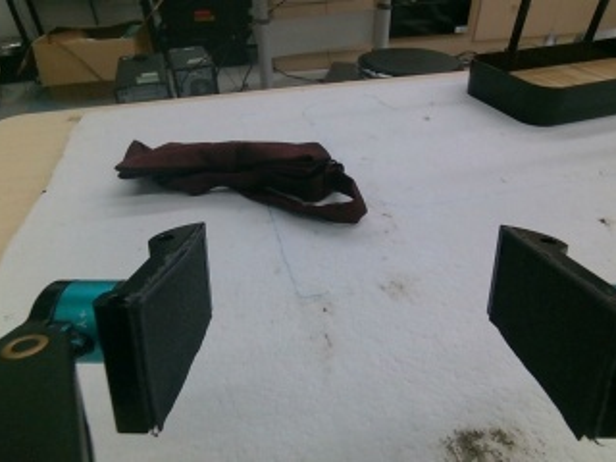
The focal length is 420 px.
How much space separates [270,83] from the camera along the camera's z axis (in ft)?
5.94

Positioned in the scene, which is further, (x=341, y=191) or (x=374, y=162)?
(x=374, y=162)

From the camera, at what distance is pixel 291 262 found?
19.4cm

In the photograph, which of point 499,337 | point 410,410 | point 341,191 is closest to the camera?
point 410,410

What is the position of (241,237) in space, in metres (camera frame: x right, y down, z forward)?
(-0.033, 0.003, 0.210)

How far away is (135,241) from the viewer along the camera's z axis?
20.9 centimetres

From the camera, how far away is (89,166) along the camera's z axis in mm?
273

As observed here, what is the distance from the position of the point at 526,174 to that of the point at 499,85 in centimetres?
11.5

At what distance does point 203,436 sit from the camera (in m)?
0.13

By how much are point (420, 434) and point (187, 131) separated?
263mm

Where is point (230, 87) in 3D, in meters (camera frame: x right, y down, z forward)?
(-0.432, -0.796, 2.306)

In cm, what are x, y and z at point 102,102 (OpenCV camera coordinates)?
(-106.6, -66.7, 215.4)

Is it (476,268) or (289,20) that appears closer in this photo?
(476,268)

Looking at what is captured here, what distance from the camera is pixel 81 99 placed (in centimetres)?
217.9

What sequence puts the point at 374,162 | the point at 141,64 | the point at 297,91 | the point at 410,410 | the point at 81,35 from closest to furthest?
the point at 410,410
the point at 374,162
the point at 297,91
the point at 141,64
the point at 81,35

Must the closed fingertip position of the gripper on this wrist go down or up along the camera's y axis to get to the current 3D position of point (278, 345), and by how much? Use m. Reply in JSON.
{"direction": "down", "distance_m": 0.037}

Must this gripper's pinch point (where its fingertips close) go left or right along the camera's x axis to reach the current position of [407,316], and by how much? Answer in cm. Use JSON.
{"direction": "right", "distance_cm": 2.9}

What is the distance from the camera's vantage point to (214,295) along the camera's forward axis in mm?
179

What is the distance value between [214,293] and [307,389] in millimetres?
61

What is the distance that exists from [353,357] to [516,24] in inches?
14.38

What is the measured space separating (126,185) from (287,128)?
12.6 cm

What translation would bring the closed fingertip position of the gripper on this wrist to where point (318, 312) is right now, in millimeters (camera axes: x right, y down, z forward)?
(-6, 27, 57)

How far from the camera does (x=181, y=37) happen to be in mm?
2535

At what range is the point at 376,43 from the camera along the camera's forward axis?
1.93 m

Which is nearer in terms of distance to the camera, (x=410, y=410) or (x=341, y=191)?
(x=410, y=410)

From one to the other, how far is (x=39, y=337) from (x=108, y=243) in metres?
0.16

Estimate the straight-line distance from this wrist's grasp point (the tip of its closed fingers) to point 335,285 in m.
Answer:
0.07
